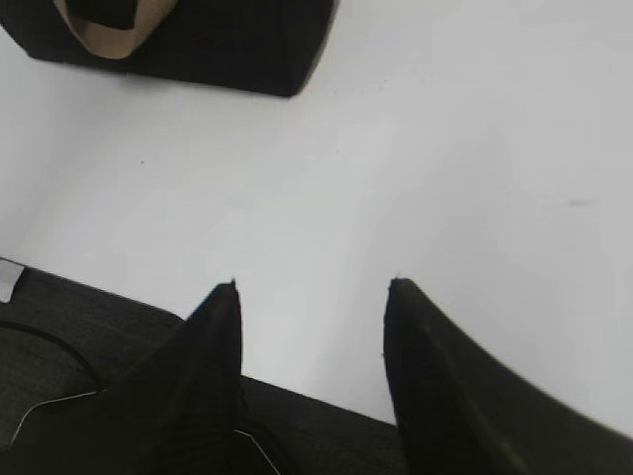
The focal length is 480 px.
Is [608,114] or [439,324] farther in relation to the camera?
[608,114]

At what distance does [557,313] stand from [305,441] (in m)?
0.717

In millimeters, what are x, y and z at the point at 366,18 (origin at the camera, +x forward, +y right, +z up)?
(394, 39, 162)

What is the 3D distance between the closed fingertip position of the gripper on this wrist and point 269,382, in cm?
19.6

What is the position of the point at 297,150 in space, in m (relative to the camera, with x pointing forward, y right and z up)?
(0.356, -0.016, 0.050)

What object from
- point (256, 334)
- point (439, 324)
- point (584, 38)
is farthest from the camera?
point (584, 38)

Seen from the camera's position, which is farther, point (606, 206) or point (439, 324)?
point (606, 206)

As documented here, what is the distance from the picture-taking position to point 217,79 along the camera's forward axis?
371 millimetres

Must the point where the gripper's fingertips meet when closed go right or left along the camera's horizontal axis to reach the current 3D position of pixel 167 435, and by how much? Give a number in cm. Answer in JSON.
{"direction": "left", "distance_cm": 1.8}

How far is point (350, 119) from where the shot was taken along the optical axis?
362 millimetres

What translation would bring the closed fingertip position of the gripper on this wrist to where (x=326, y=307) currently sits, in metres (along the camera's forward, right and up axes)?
(0.192, 0.006, -0.031)

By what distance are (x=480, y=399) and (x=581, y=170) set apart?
0.309 meters

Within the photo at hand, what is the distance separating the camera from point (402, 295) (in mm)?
109

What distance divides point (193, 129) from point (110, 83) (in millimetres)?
85

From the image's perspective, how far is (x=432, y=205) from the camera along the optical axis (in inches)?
13.08

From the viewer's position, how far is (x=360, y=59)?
38.0 cm

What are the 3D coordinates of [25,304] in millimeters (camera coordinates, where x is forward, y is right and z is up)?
(1081, -648, -187)

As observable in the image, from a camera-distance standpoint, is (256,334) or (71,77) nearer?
(256,334)

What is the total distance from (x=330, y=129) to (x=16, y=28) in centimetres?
26.1

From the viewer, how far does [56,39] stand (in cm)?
37.7

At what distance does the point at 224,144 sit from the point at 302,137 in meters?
0.059

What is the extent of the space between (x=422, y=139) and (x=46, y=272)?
28.2 cm

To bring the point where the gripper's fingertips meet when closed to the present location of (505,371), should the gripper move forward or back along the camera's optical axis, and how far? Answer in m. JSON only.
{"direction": "back", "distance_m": 0.040}

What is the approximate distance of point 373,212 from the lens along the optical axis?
33.4 cm

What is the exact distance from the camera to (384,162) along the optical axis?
347 millimetres

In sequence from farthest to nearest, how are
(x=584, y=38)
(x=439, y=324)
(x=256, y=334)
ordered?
(x=584, y=38) > (x=256, y=334) > (x=439, y=324)

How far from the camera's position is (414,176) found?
341 mm
